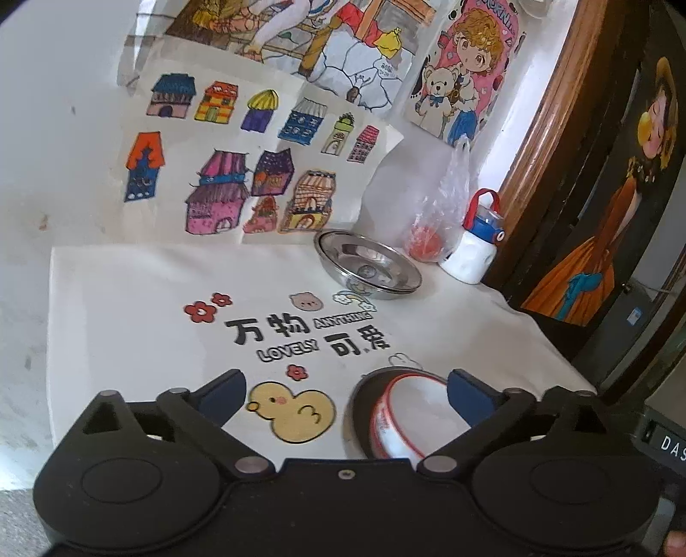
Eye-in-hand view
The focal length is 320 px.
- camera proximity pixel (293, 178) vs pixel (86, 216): pixel (86, 216)
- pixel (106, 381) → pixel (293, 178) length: 33.9 centimetres
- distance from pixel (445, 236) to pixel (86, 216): 58.3 centimetres
